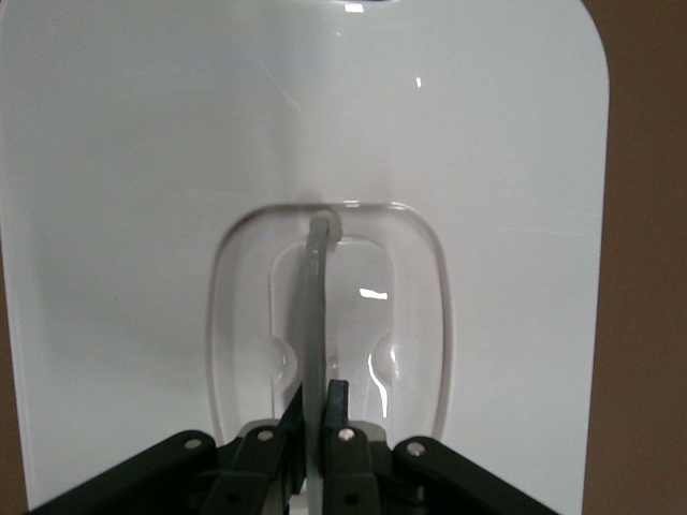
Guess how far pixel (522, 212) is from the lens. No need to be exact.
I'd say 16 centimeters.
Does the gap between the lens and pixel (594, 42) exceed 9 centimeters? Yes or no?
Yes
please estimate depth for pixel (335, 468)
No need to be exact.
10 centimeters, roughly.
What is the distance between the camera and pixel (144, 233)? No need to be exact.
Roughly 15 centimeters.
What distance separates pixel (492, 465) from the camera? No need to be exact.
Around 18 centimeters.
